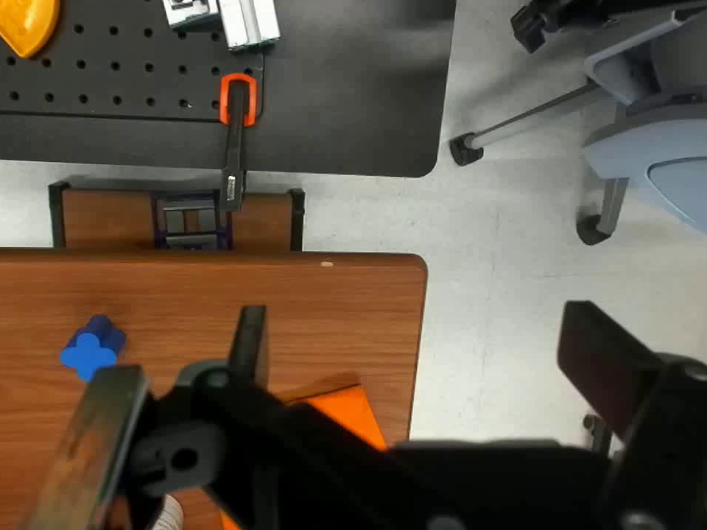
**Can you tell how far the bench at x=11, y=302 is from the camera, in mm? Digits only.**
444

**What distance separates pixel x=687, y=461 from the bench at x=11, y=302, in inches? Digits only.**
19.5

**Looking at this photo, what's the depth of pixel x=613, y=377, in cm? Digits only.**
13.7

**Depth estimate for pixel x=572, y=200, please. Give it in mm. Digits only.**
1345

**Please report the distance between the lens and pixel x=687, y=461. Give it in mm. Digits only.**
86

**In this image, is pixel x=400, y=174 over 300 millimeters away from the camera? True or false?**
true

